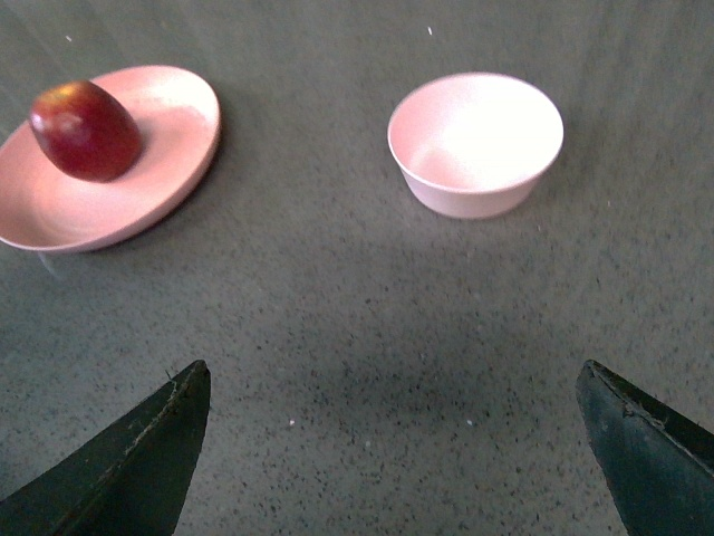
Q1. In photo terms, if a rope tied to the bowl at column 474, row 139 is pulled leftwards, does the bowl at column 474, row 139 move toward the centre or away from the centre?
A1. toward the centre

Q2. Is a small rightward camera yaw a good way to centre the plate at column 52, row 212?
A2. no

Q3. Splitting the image down the middle and listing items per half, on which half's list, left or right, does the apple at column 87, row 134 appear?
A3. left

